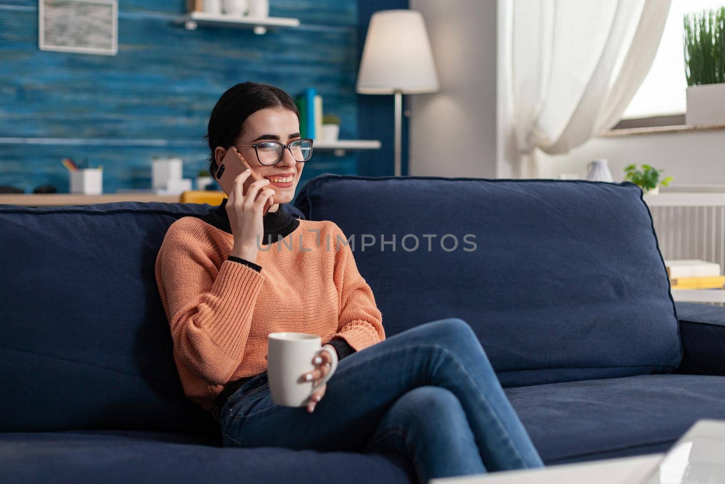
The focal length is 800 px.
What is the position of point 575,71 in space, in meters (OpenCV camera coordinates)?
(0.88, -0.70, 3.30)

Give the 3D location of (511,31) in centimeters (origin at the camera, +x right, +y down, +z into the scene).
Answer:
(68, -95, 363)

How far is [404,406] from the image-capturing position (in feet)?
3.97

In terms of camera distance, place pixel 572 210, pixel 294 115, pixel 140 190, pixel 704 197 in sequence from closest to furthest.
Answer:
pixel 294 115 → pixel 572 210 → pixel 704 197 → pixel 140 190

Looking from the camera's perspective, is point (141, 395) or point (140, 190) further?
point (140, 190)

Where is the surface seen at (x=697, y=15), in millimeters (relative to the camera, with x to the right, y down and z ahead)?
(1211, -818, 2895)

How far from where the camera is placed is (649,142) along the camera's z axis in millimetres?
3261

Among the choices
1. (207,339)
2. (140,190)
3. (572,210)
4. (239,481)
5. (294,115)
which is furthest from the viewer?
(140,190)

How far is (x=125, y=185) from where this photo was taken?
389cm

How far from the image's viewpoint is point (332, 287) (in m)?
1.62

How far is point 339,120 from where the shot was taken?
4327 mm

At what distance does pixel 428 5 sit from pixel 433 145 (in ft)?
2.41

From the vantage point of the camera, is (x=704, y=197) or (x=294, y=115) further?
(x=704, y=197)

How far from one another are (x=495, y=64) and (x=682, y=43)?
832mm

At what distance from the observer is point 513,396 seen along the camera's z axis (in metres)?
1.71

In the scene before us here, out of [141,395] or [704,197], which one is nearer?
[141,395]

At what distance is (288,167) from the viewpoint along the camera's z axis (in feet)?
5.28

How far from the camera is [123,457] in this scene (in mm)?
1154

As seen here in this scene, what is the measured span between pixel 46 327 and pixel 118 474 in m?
0.49

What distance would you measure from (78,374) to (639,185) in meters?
2.12

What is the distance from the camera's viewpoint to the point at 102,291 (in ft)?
5.10

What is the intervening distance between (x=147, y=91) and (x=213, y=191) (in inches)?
36.9

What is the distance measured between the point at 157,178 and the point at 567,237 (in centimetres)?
240
